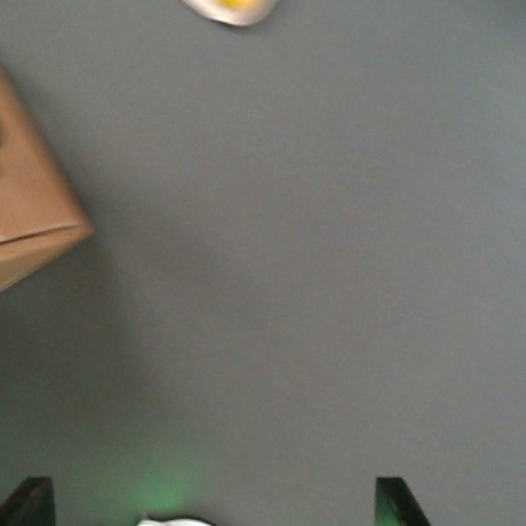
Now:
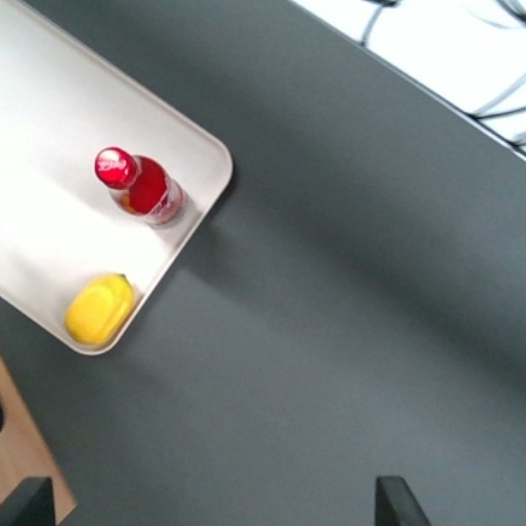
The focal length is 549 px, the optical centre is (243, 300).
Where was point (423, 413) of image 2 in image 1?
out of view
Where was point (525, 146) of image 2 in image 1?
out of view
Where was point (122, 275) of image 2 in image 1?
out of view
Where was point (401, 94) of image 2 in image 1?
out of view
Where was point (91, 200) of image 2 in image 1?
out of view
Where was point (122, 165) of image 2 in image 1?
out of view
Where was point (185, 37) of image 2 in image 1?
out of view
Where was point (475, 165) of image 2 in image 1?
out of view
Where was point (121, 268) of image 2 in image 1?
out of view
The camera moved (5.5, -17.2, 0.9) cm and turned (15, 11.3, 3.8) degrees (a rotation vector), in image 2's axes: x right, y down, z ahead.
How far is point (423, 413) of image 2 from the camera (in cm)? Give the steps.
Same point in image 1: out of view, so can't triangulate
Depth: about 57.6 cm
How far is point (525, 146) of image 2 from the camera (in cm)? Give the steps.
Same point in image 1: out of view, so can't triangulate
Depth: about 57.4 cm
